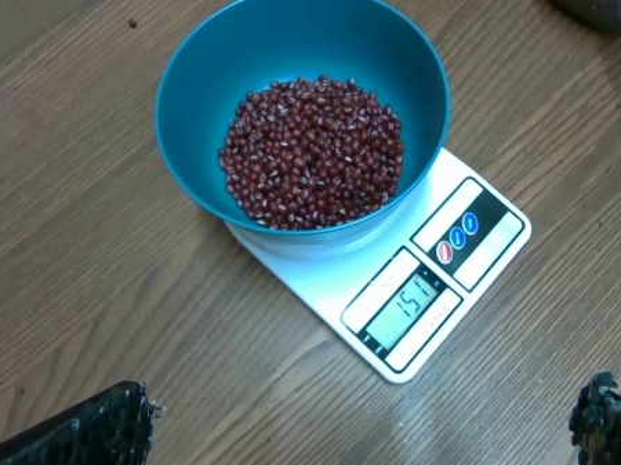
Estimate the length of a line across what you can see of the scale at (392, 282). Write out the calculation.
Physical span ≈ 15.0 cm
Opposite edges: (313, 309), (452, 156)
Span in pixels = √((452 - 313)² + (309 - 156)²) = 207 px
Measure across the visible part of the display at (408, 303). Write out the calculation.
Physical span ≈ 5.2 cm
Opposite edges: (376, 340), (427, 282)
Span in pixels = √((427 - 376)² + (340 - 282)²) = 77 px
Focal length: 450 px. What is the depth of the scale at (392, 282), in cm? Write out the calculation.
Depth = focal length × physical span / span in pixels = 450 × 15.0 / 207 = 32.6 cm
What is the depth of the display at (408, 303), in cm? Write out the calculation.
Depth = focal length × physical span / span in pixels = 450 × 5.2 / 77 = 30.4 cm
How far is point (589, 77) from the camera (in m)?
0.38
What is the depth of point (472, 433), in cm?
29.0
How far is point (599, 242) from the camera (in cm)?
33.4
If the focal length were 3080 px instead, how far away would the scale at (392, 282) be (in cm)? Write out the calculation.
Depth = focal length × physical span / span in pixels = 3080 × 15.0 / 207 = 223.2 cm
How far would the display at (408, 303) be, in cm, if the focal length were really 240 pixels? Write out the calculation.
Depth = focal length × physical span / span in pixels = 240 × 5.2 / 77 = 16.2 cm
